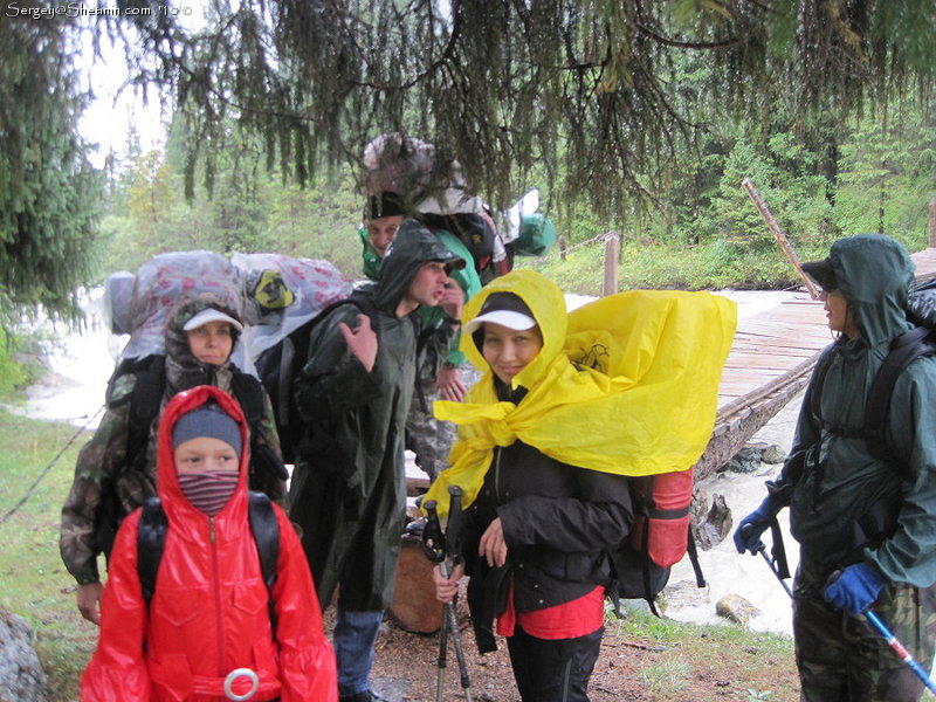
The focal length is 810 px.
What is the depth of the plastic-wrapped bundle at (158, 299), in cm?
221.3
